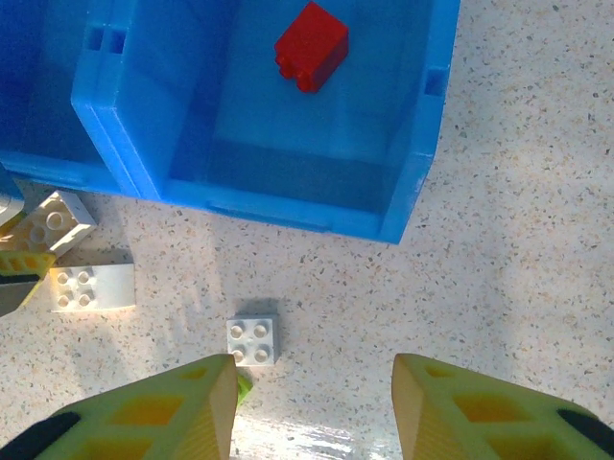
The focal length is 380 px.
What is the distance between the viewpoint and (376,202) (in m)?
0.261

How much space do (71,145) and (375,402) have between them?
11.65 inches

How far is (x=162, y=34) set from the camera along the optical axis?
0.629 feet

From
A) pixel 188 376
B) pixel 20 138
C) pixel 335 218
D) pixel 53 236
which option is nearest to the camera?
pixel 188 376

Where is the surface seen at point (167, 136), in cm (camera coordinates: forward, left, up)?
(21.3, 8.0, 5.5)

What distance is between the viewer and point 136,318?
11.00 inches

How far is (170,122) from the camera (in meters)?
0.214

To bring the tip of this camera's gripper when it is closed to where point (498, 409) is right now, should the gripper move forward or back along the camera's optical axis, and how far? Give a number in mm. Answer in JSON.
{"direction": "back", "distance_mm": 23}

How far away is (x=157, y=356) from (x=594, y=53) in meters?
0.373

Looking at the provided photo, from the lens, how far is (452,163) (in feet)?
0.851

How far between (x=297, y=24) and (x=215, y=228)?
0.149m

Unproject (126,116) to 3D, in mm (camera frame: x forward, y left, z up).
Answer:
(175, 85, 55)

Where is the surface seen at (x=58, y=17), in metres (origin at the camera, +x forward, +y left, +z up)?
(0.291, 0.196, 0.169)

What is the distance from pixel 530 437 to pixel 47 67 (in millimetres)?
370

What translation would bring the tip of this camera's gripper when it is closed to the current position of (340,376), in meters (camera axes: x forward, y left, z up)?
(0.169, -0.021, -0.065)

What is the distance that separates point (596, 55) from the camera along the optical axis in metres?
0.252

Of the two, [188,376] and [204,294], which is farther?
[204,294]

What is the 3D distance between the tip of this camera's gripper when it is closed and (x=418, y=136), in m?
0.104

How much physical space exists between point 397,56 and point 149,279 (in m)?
0.243

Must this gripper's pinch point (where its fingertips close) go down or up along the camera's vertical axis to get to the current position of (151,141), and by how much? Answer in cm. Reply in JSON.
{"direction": "up", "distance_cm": 8.4}

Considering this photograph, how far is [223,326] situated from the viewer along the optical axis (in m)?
0.272

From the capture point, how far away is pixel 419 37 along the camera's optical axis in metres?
0.183

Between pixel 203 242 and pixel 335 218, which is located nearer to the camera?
pixel 335 218

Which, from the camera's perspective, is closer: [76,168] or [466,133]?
[76,168]

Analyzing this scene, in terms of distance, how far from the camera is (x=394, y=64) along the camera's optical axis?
0.264 metres

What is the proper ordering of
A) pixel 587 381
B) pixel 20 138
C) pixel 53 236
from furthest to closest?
1. pixel 20 138
2. pixel 53 236
3. pixel 587 381

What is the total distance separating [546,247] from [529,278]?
0.024 meters
